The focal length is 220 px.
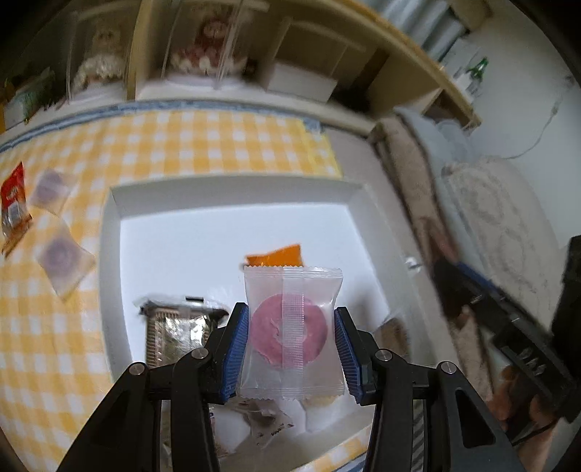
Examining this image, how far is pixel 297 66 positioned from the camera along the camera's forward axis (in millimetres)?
388

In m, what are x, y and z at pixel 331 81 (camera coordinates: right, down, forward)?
(0.096, -0.403, 0.431)

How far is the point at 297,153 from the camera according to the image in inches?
13.78

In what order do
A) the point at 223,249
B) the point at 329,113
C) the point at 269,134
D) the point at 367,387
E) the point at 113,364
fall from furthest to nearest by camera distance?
1. the point at 329,113
2. the point at 269,134
3. the point at 223,249
4. the point at 113,364
5. the point at 367,387

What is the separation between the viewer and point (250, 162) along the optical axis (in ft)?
0.997

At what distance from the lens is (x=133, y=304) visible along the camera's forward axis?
0.597 ft

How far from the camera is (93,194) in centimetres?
19.3

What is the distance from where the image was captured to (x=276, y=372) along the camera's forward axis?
10.1 centimetres

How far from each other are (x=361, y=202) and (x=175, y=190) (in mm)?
234

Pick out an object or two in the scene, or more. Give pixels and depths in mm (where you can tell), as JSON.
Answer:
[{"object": "red packet", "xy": [13, 200]}, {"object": "yellow checked cloth", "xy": [203, 145], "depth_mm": 280}, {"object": "white tray", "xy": [232, 198], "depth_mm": 252}, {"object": "orange packet", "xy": [276, 256]}, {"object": "clear dark-filled packet", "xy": [174, 327]}]

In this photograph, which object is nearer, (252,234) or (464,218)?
(252,234)

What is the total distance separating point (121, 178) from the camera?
0.710ft

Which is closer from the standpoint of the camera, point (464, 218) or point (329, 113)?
point (464, 218)

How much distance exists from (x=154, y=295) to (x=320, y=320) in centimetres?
16.6

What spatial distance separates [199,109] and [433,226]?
0.467 metres

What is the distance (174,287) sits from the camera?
0.676ft

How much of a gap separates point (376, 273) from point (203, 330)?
225mm

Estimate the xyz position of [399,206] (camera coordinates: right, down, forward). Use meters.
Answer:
(0.232, -0.103, 0.456)
